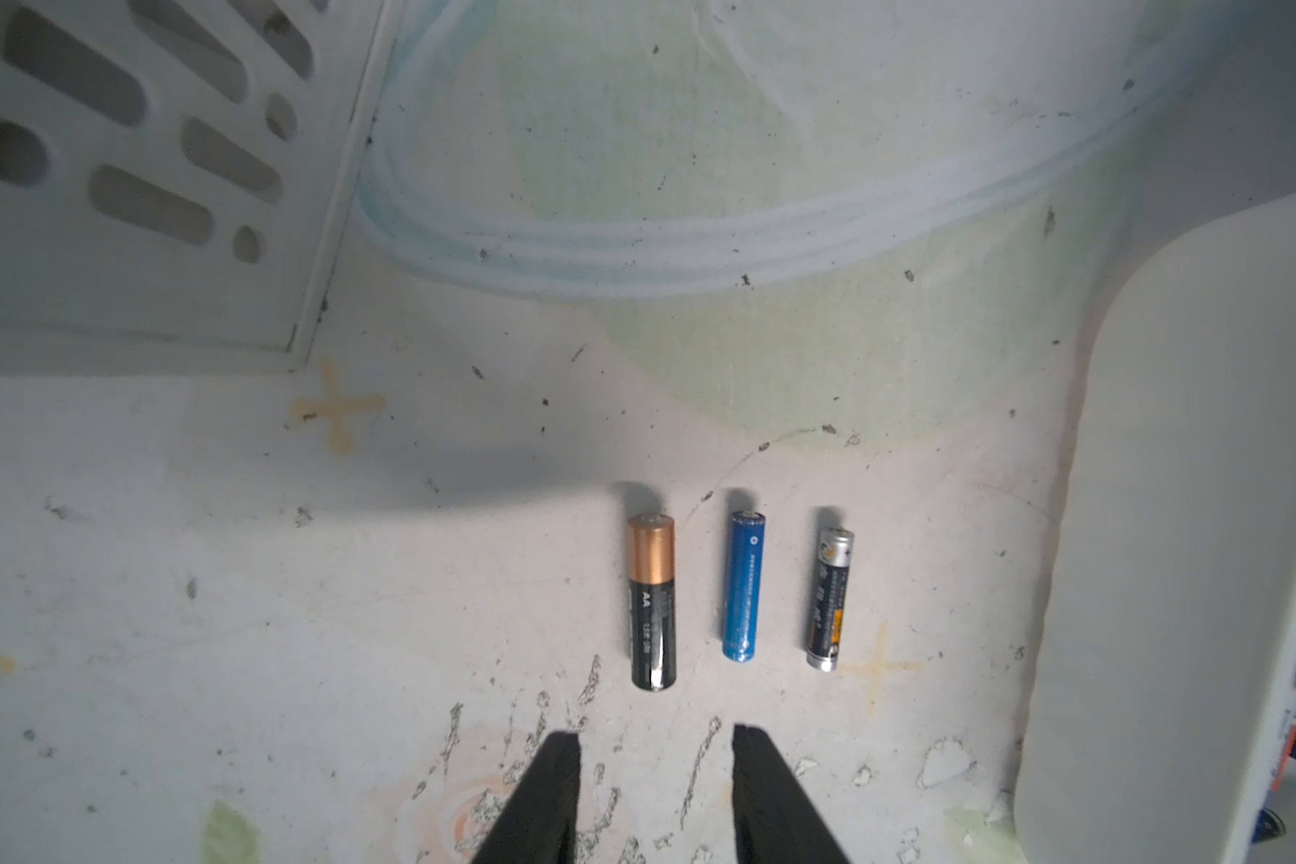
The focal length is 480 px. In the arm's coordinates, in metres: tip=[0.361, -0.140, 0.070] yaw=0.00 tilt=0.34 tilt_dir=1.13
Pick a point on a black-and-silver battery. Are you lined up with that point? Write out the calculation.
Black-and-silver battery: at (836, 540)
Spot straight below the gripper: (634, 612)
Offset right in the image ≈ 0.062 m
Offset up in the image ≈ 0.016 m
Image right, in the arm's axes = (cos(yaw), sin(yaw)) = (cos(0.00), sin(0.00)) = (1.000, 0.000)
Image up, in the arm's axes = (-sin(yaw), cos(yaw)) = (0.000, 1.000)
Move = offset right × image right + offset up × image up = 0.062 × (1.000, 0.000) + 0.016 × (0.000, 1.000) = (0.062, 0.016) m
Goal = tip + move = (0.361, -0.140) + (0.062, 0.016) = (0.423, -0.124) m
Distance to move = √(0.062² + 0.016²) = 0.064 m
Lined up (within 0.02 m)? 0.064 ≥ 0.02, so no
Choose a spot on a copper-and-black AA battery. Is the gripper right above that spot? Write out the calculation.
Copper-and-black AA battery: at (649, 528)
Spot straight below the gripper: (634, 612)
Offset right in the image ≈ 0.004 m
Offset up in the image ≈ 0.023 m
Image right, in the arm's axes = (cos(yaw), sin(yaw)) = (cos(0.00), sin(0.00)) = (1.000, 0.000)
Image up, in the arm's axes = (-sin(yaw), cos(yaw)) = (0.000, 1.000)
Move = offset right × image right + offset up × image up = 0.004 × (1.000, 0.000) + 0.023 × (0.000, 1.000) = (0.004, 0.023) m
Goal = tip + move = (0.361, -0.140) + (0.004, 0.023) = (0.365, -0.117) m
Distance to move = √(0.004² + 0.023²) = 0.023 m
Lined up (within 0.02 m)? 0.023 ≥ 0.02, so no
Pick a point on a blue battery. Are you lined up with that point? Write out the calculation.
Blue battery: at (750, 522)
Spot straight below the gripper: (634, 612)
Offset right in the image ≈ 0.035 m
Offset up in the image ≈ 0.023 m
Image right, in the arm's axes = (cos(yaw), sin(yaw)) = (cos(0.00), sin(0.00)) = (1.000, 0.000)
Image up, in the arm's axes = (-sin(yaw), cos(yaw)) = (0.000, 1.000)
Move = offset right × image right + offset up × image up = 0.035 × (1.000, 0.000) + 0.023 × (0.000, 1.000) = (0.035, 0.023) m
Goal = tip + move = (0.361, -0.140) + (0.035, 0.023) = (0.396, -0.117) m
Distance to move = √(0.035² + 0.023²) = 0.042 m
Lined up (within 0.02 m)? 0.042 ≥ 0.02, so no
